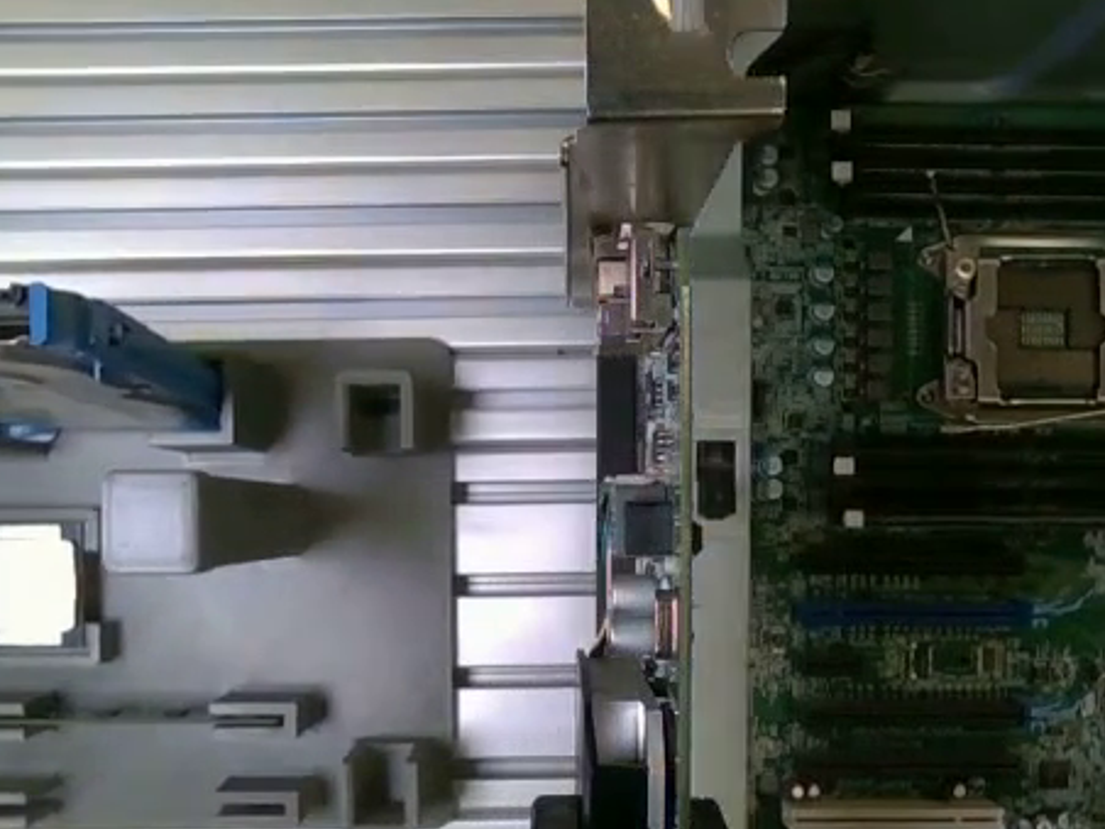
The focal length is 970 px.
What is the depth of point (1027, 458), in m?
0.39
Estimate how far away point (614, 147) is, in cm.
14.0
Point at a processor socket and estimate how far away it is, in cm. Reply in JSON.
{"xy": [1049, 311], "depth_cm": 38.7}
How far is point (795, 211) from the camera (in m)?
0.39
